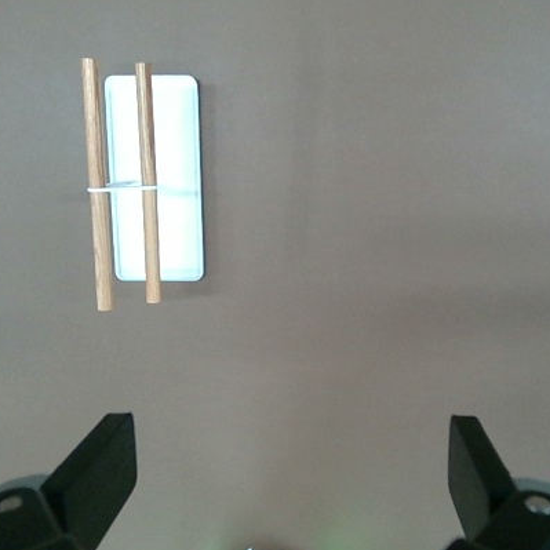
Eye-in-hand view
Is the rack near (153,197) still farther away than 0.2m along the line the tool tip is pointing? Yes.
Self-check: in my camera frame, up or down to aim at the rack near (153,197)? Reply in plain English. Up.
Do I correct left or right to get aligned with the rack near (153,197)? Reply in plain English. My answer: left.
